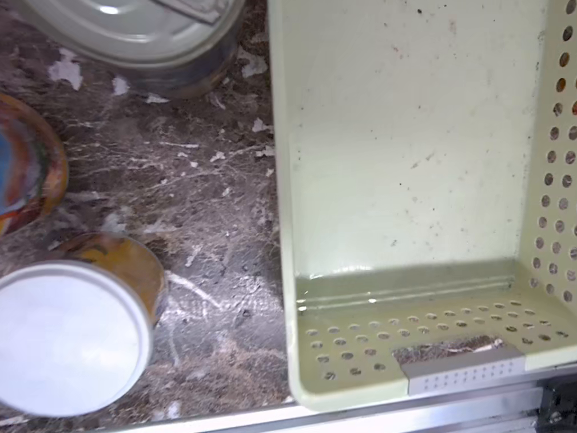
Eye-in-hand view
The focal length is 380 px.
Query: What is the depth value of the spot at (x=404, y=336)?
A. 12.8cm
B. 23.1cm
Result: B.
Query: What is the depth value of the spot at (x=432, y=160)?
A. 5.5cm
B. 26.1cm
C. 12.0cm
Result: B.
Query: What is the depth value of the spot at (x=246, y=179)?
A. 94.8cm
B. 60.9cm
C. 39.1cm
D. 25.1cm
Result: D.
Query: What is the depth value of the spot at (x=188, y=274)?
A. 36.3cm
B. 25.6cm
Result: B.
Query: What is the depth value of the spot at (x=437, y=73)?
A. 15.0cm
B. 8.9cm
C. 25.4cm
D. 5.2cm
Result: C.
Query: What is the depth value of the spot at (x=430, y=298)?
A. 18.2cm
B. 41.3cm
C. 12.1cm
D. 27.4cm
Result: D.
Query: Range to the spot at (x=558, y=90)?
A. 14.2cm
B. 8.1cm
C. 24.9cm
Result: C.
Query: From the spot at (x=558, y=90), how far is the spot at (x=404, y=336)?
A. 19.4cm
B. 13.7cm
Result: A.
